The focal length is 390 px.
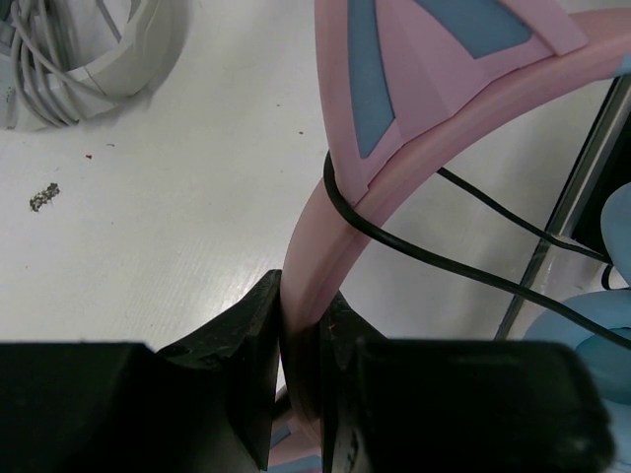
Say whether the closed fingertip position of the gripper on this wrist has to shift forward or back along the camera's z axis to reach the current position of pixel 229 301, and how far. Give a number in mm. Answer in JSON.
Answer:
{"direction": "forward", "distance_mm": 166}

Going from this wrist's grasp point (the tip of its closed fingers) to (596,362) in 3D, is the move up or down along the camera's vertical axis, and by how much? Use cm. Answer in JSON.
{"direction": "down", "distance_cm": 4.5}

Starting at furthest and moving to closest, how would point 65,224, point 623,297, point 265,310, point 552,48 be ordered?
1. point 65,224
2. point 623,297
3. point 265,310
4. point 552,48

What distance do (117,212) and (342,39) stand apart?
0.295 metres

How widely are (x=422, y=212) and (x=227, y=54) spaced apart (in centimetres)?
20.9

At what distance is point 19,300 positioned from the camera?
31.2cm

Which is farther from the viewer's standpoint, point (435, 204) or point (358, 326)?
point (435, 204)

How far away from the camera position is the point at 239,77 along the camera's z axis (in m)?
0.321

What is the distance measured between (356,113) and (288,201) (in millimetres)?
239

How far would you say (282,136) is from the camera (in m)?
0.320

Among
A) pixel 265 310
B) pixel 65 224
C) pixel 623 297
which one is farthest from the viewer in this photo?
pixel 65 224

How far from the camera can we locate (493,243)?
12.63 inches

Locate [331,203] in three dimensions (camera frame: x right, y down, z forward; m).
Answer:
(0.004, -0.009, 0.096)

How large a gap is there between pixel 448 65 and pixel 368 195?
32mm

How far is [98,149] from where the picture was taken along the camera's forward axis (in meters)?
0.317

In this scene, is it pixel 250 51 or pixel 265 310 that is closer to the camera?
pixel 265 310

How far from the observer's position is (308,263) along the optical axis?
4.04 inches

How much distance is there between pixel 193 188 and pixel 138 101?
8.6 centimetres

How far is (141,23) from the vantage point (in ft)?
0.870

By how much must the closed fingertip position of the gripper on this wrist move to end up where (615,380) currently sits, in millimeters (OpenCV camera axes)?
(150, 51, 35)

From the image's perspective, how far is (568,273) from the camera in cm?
31.6

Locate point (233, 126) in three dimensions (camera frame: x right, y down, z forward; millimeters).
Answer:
(-68, -94, 320)

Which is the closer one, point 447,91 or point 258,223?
point 447,91

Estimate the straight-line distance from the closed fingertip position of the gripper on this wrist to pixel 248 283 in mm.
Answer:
175

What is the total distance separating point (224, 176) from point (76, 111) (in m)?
0.113

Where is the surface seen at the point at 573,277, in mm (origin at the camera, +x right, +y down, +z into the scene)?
(212, 31, 316)

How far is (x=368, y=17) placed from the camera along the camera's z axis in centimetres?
7.3
